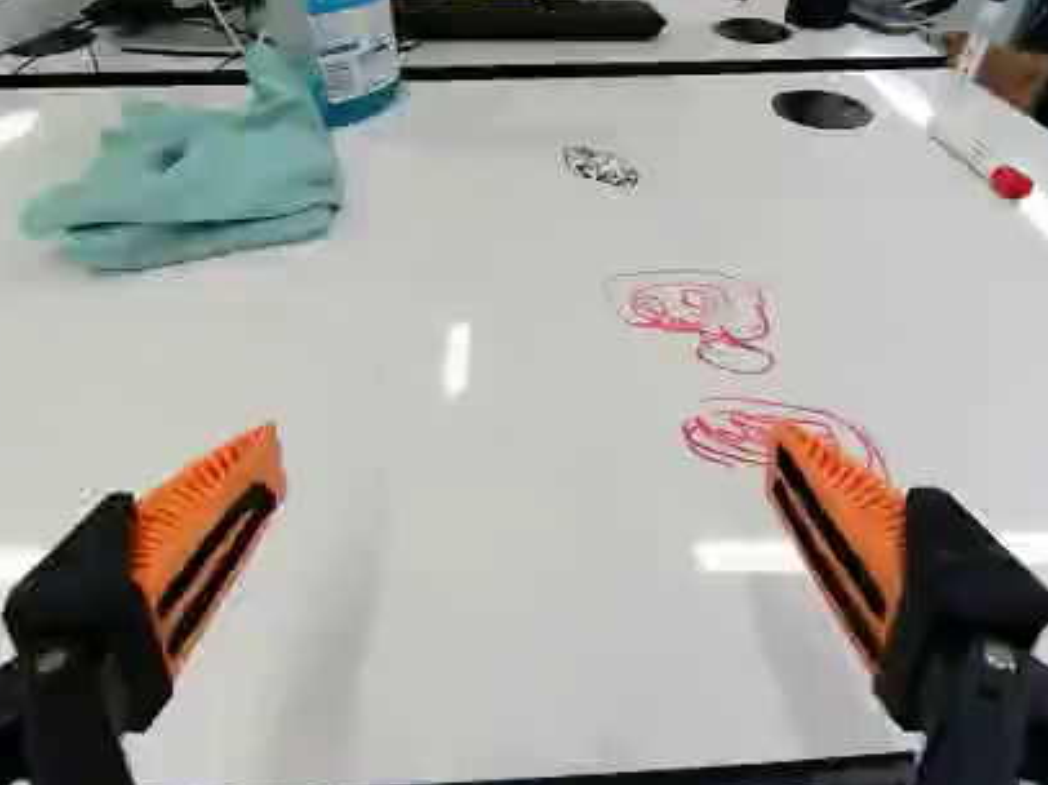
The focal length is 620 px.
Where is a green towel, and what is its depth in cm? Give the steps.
Location: (187, 184)
Opposite edges: (64, 243), (322, 124)
Size in pixels = √((322 − 64)² + (243 − 124)²) = 284 px
Actual size ≈ 20.0 cm
Distance from the camera = focal length × actual size / size in pixels = 620 × 20.0 / 284 = 43.7 cm
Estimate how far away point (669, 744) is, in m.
0.20
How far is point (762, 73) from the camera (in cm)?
65.5
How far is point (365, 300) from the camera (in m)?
0.37
